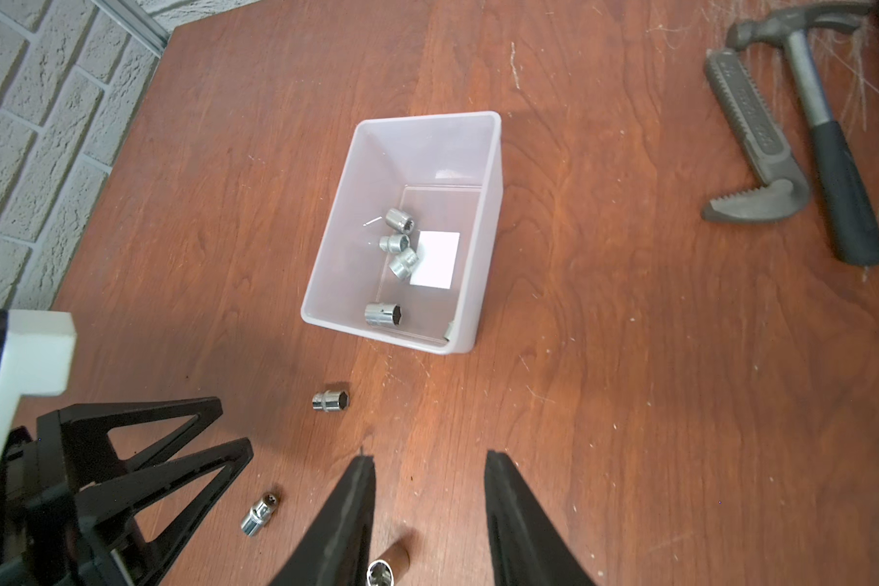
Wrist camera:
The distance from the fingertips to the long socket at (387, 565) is 0.158 meters.
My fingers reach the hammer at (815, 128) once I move 0.228 meters right, 0.080 meters up and 0.155 meters forward.
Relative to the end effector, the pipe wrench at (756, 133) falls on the right.
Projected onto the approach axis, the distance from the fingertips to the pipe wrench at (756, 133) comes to 0.165 meters.
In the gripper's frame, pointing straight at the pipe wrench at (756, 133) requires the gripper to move up.
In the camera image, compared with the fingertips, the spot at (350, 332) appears higher.
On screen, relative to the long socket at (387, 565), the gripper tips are higher.
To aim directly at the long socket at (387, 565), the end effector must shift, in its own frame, down.
